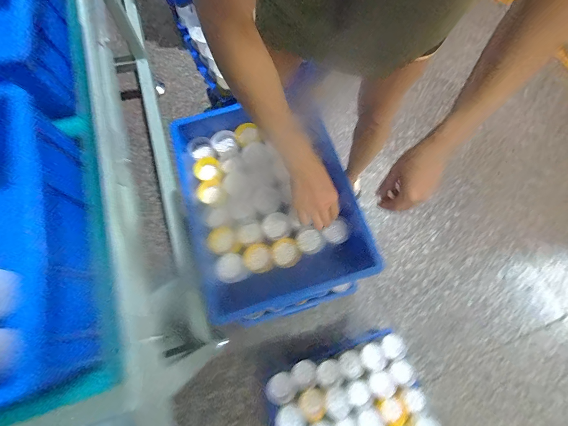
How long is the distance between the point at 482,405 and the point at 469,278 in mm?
384

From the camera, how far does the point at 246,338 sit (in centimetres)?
87.7

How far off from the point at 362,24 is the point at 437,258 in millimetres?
819

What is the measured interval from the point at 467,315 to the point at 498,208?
45.0cm

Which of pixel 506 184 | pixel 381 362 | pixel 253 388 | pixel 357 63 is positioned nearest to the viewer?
pixel 357 63

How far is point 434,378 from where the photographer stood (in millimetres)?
823

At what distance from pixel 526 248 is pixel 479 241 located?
0.177m

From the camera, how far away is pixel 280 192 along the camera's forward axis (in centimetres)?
64.0

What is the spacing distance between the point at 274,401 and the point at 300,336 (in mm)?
231

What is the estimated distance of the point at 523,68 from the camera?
0.297 metres

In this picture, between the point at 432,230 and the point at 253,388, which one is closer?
the point at 253,388

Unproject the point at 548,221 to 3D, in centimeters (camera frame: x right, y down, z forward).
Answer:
(101.9, 3.2, 101.8)

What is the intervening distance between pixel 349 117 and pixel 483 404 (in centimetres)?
110.0

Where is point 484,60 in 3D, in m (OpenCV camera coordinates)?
(0.239, -0.182, 0.315)

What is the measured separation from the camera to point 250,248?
0.609 meters

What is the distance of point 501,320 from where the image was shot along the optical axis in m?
0.889

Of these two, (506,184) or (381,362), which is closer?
(381,362)

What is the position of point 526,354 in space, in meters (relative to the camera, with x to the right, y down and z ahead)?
(0.768, 0.451, 0.840)

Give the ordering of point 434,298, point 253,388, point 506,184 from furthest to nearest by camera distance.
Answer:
1. point 506,184
2. point 434,298
3. point 253,388

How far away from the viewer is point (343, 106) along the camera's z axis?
116.5cm

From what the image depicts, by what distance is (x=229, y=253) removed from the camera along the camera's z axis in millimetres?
604

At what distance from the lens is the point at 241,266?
1.971ft

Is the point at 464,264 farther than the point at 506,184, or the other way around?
the point at 506,184
